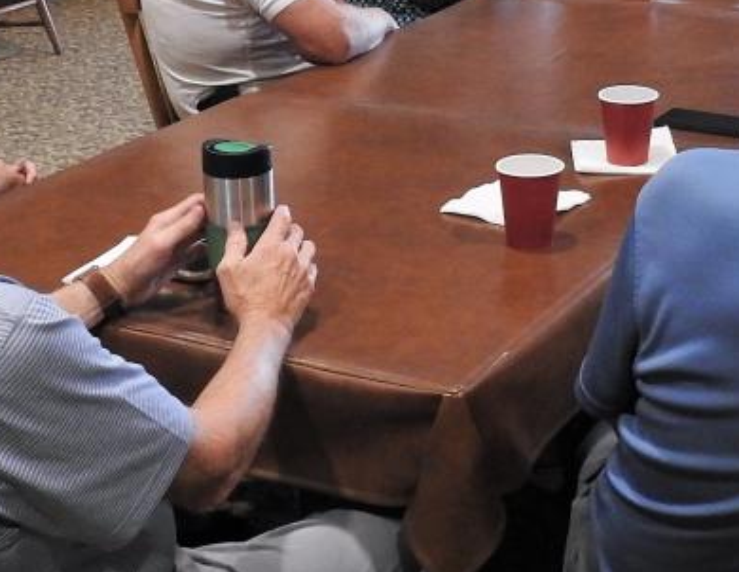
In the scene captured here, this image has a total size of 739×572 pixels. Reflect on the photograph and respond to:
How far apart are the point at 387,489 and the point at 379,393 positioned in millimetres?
113

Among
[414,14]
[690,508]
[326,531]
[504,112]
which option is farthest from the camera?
[414,14]

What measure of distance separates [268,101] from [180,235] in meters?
0.81

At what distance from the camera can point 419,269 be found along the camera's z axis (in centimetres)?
203

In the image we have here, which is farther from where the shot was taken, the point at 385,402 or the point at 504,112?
the point at 504,112

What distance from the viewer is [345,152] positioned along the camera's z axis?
2469 millimetres

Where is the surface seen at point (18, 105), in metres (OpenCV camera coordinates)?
(-1.14, -0.59, 5.73)

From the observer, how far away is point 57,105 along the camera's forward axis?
571 centimetres

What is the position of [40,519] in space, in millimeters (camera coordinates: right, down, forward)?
(-278, 198, 1512)

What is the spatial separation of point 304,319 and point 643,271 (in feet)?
1.51

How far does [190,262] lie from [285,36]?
3.61ft

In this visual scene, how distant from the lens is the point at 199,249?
206 centimetres

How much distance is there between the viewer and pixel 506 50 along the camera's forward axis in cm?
303

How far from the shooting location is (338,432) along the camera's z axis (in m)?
1.80

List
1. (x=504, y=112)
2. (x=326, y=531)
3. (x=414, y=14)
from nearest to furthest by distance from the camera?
(x=326, y=531) < (x=504, y=112) < (x=414, y=14)

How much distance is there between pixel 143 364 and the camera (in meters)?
1.92

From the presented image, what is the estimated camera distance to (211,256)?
6.47 ft

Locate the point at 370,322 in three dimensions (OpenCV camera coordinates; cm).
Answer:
(0, 4, 190)

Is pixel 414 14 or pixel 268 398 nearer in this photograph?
pixel 268 398

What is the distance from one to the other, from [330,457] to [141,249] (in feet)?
1.10

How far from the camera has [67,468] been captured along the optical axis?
4.90ft

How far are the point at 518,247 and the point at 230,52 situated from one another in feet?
3.82

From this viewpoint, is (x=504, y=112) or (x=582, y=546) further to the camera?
(x=504, y=112)
